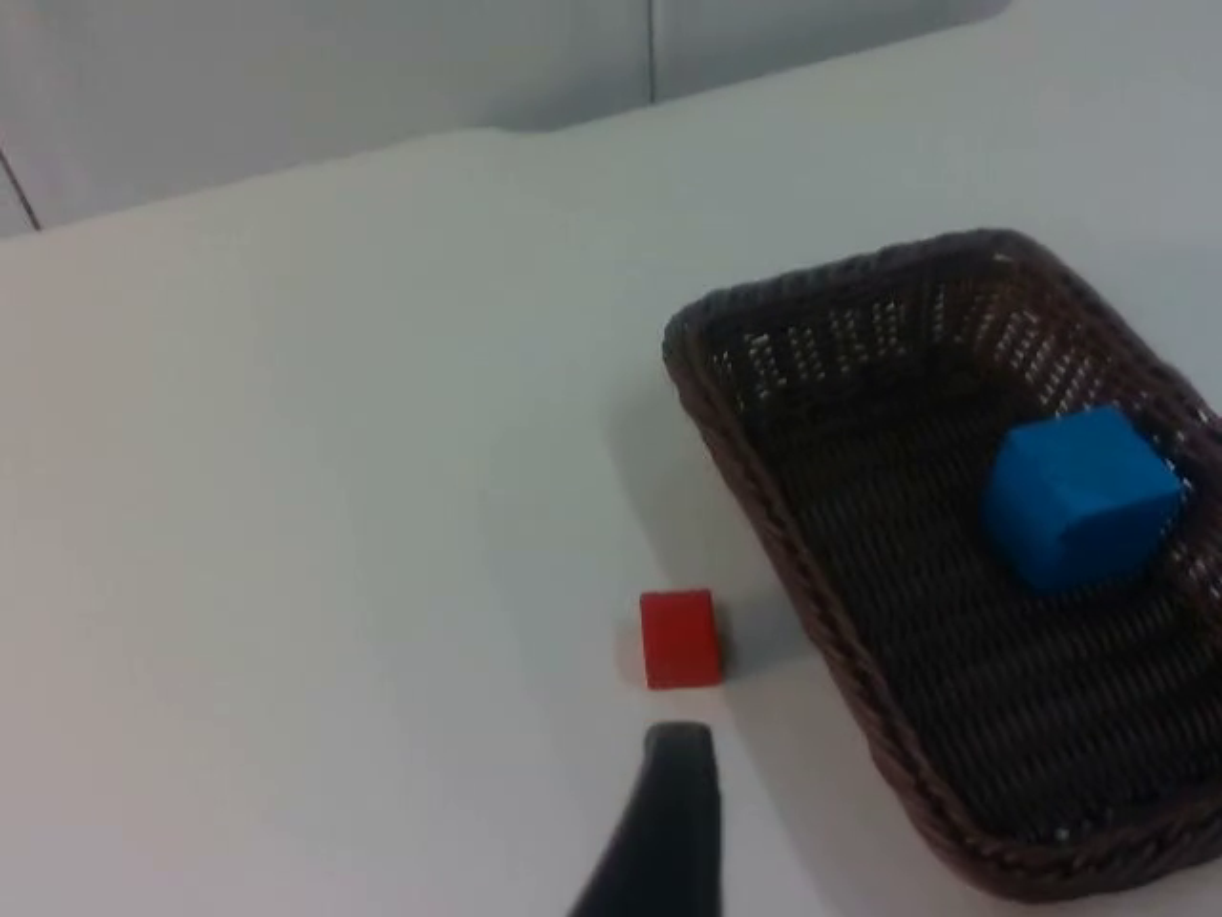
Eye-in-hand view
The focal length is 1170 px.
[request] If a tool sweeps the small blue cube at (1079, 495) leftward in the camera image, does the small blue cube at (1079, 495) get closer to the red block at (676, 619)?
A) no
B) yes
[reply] B
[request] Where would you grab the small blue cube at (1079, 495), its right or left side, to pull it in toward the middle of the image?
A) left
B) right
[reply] A
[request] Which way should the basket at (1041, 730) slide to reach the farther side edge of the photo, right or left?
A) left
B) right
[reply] A
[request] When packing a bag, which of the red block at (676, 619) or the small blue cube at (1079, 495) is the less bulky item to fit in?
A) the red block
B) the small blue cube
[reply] A
